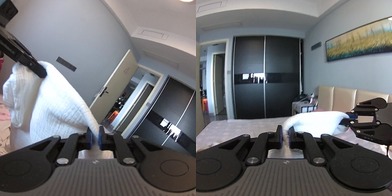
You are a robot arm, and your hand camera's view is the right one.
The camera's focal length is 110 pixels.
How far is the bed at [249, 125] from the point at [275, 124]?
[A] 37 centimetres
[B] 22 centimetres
A

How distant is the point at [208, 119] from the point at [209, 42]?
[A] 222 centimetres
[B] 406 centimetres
A

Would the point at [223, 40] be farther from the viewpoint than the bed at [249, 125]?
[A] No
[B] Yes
B

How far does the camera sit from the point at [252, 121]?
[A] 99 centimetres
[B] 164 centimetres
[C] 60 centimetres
B

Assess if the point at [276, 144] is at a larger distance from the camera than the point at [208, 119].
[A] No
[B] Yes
A

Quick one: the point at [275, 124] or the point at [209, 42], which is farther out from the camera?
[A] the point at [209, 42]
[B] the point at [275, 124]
A

